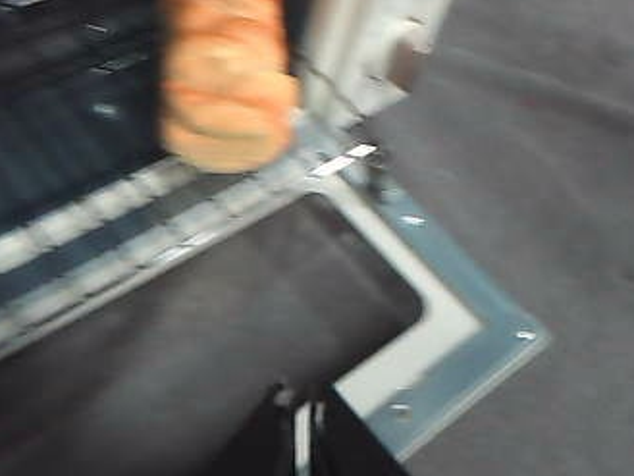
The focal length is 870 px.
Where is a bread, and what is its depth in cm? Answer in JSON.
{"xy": [224, 60], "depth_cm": 36.1}
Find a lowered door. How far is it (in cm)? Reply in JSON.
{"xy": [153, 409], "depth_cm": 38.7}
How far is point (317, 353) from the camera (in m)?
0.422
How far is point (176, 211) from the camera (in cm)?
41.2
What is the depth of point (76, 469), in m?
0.364
